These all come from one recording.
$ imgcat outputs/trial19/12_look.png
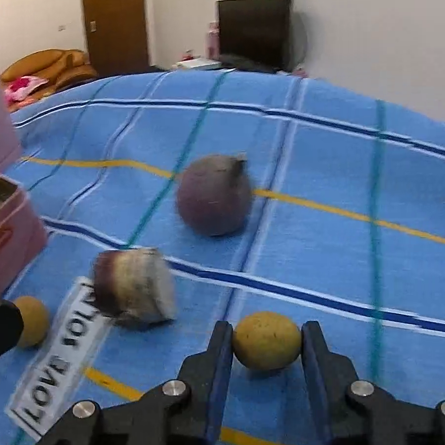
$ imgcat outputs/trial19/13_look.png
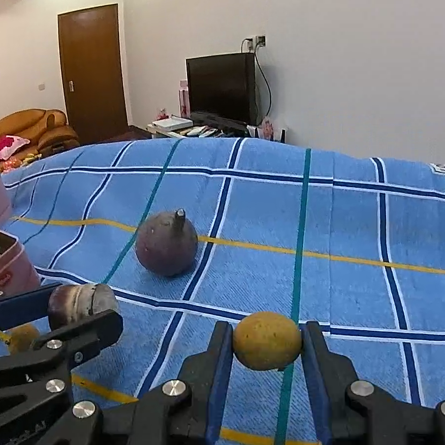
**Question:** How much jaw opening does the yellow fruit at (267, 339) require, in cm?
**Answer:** 2.6 cm.

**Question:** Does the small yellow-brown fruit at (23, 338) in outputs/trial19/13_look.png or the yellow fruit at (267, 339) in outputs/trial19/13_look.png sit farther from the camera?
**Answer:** The small yellow-brown fruit.

